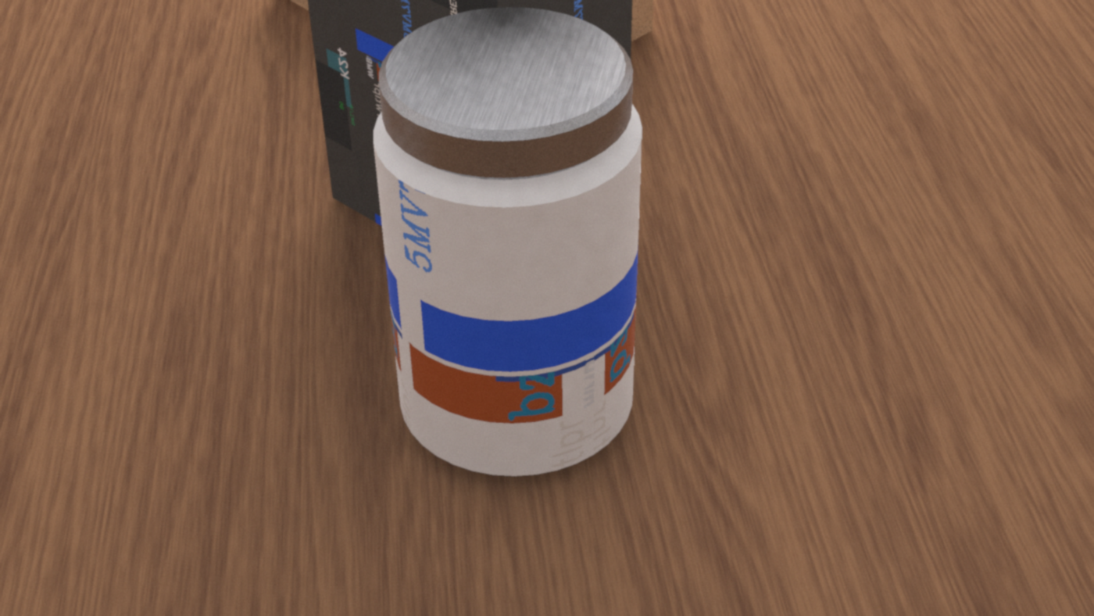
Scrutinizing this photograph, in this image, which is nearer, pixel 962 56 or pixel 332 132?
pixel 332 132

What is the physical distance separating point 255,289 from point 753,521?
0.196 m

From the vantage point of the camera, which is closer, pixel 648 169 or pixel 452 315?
pixel 452 315

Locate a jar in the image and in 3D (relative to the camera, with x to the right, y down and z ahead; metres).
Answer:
(510, 235), at (-0.009, -0.019, 0.382)

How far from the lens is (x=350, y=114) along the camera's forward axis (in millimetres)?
522

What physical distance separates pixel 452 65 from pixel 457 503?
130 mm

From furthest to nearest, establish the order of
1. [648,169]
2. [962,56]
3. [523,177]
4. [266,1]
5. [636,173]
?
[266,1]
[962,56]
[648,169]
[636,173]
[523,177]

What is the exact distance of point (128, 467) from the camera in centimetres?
45.1

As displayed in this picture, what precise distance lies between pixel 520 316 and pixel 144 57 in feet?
1.034

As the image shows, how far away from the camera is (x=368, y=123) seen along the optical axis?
51.7cm

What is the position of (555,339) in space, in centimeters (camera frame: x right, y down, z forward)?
(0.2, 0.9, 40.7)

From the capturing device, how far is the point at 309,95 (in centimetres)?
61.6

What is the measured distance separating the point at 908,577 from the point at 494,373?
0.424 feet

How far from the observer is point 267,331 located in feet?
1.639

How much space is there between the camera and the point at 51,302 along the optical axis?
0.513m

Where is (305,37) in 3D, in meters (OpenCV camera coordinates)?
(-0.107, -0.120, 0.654)

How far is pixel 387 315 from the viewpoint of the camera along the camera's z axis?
50.6 cm

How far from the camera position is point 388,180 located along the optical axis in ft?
1.286
